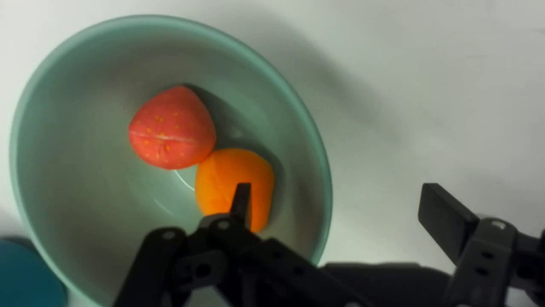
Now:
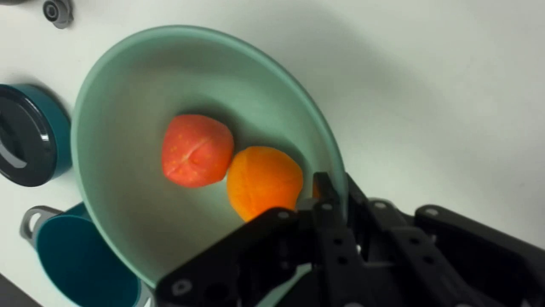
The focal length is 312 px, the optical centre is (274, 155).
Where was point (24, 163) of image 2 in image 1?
out of view
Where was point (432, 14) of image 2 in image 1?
[338, 55]
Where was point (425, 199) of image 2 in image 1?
[343, 254]
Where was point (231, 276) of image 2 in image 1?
on the gripper
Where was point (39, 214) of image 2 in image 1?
out of view
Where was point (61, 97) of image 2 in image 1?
out of view
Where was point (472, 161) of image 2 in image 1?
[389, 212]
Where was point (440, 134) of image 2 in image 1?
[354, 182]
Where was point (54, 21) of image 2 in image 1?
out of view
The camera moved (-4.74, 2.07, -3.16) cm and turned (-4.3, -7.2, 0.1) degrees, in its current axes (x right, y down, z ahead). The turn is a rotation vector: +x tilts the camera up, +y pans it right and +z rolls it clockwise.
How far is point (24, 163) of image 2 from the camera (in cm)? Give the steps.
In image 1: out of view, so can't triangulate
Estimated depth ≈ 33.3 cm
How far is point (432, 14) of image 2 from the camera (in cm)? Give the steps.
In image 1: (338, 55)
Lens distortion: small
Corrected for the turn = (338, 55) rotated by (4.3, 7.2, -0.1) degrees = (382, 24)
Shift in x = 382 - 432 = -50 px
Pixels from centre = 382 - 274 = 108 px
Depth = (focal length · move right - pixels from centre · move ahead) / shift = (312 · (-4.74) - 108 · (-3.16)) / (-50) = (-1478.88 - (-341.28)) / (-50) = -1137.6 / (-50) = 22.8 cm
